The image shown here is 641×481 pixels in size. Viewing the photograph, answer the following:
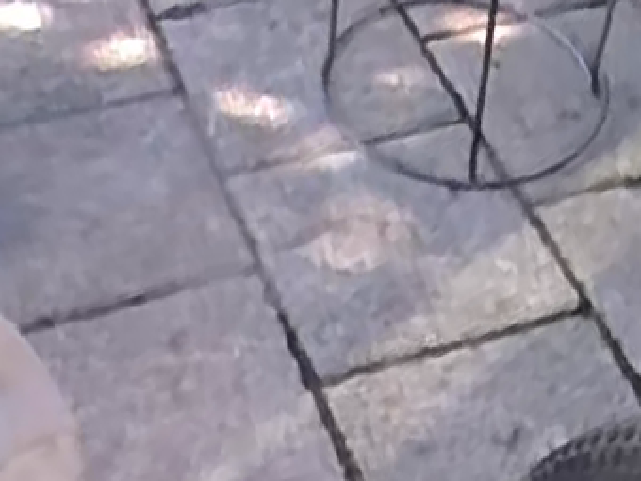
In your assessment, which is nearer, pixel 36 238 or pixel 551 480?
pixel 551 480

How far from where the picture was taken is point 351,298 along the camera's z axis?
1.116 metres

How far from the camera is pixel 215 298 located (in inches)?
43.58

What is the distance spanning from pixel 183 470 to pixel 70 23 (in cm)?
54.8

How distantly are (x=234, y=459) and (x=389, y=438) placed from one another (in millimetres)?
120

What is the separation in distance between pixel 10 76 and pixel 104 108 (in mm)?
92

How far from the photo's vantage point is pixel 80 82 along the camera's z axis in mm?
1264

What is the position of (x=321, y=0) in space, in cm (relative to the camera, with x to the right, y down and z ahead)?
(0.1, -25.1, 138.9)

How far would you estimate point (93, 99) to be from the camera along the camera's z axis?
1273 millimetres

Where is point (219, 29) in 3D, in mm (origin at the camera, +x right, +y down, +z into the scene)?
(-107, -224, 1411)

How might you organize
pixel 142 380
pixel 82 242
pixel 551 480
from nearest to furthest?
pixel 551 480
pixel 142 380
pixel 82 242

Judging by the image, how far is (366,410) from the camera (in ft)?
3.411

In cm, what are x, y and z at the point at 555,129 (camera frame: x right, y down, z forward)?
(22.3, -10.6, 125.2)

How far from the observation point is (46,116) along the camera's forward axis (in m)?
1.254

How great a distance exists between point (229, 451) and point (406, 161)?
342mm

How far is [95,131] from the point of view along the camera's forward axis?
1229 mm

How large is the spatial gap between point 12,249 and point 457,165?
1.331 feet

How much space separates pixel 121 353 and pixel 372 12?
500 millimetres

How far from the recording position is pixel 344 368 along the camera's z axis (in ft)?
3.487

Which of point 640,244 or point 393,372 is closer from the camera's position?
point 393,372

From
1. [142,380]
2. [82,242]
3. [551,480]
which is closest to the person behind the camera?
[551,480]

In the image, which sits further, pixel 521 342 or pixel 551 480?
pixel 521 342

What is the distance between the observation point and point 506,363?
1.068 m
